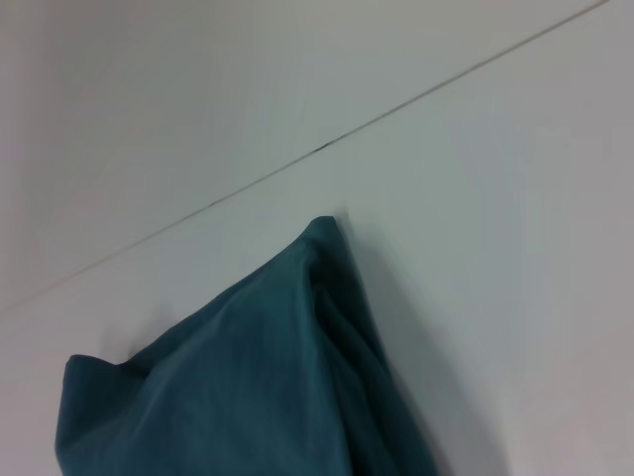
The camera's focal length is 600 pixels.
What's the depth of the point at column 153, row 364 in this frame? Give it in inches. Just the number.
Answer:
16.1
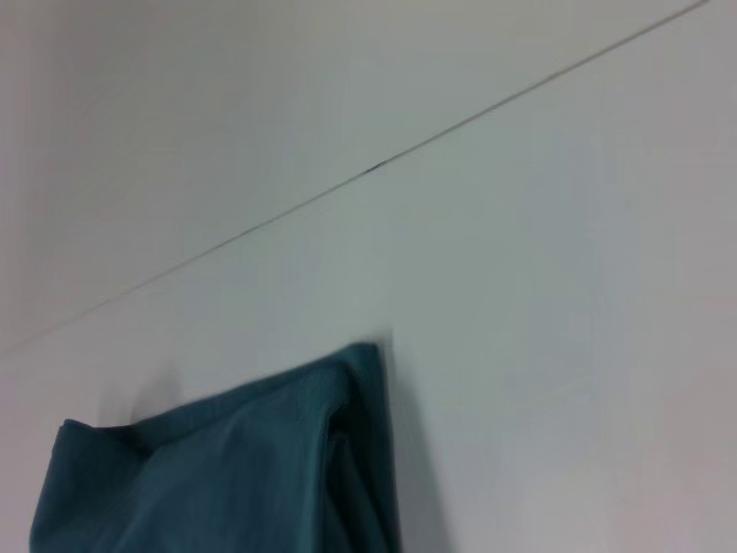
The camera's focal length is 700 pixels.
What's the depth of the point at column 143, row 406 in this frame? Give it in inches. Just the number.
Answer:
18.9
